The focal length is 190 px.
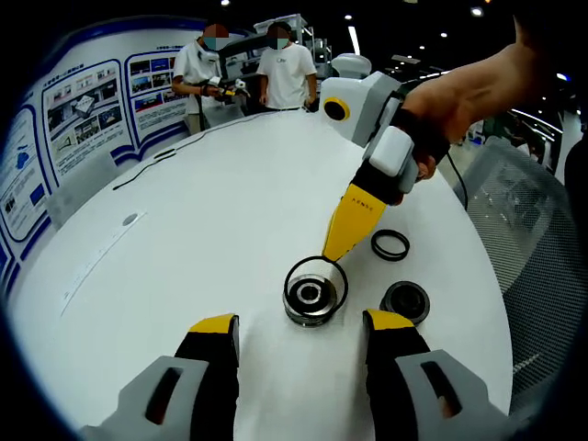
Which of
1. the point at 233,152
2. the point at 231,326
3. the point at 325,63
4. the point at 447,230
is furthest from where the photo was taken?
the point at 325,63

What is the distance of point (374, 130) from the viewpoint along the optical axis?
0.506 feet

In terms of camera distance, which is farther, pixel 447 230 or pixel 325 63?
pixel 325 63

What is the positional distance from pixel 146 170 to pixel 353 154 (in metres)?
0.693

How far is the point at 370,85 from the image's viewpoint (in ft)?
0.392

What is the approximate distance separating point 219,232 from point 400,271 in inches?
8.45

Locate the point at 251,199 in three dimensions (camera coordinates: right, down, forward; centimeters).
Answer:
(-7.2, -3.9, 29.3)

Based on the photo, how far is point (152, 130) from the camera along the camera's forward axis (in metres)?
1.506

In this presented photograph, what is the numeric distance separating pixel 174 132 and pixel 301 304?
2500mm

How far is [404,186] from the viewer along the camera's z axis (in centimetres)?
12.5

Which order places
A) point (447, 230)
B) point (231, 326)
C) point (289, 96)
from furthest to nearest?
point (289, 96) > point (447, 230) > point (231, 326)

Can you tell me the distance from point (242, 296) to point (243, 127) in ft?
3.094

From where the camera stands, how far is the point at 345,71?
0.138 meters

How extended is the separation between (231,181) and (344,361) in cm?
34.1

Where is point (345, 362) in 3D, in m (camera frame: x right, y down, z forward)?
(0.035, 0.099, 0.112)

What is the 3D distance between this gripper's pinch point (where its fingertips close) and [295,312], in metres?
0.016

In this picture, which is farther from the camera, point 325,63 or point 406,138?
point 325,63

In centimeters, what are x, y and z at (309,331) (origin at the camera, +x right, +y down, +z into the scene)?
(0.9, 8.2, 13.5)

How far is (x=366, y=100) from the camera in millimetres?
130

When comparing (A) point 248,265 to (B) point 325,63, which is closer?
(A) point 248,265

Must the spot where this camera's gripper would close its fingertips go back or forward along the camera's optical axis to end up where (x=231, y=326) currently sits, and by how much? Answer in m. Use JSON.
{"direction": "back", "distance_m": 0.027}

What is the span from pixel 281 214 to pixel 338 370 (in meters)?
0.196

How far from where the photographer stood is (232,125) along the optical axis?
99.8 cm

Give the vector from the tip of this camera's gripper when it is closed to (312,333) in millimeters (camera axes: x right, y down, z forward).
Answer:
(8, 26, 18)

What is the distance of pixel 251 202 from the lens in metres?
0.286

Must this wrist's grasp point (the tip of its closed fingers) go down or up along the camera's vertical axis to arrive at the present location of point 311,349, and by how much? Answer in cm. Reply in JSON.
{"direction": "down", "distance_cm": 3.4}

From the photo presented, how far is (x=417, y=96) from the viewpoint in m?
0.119
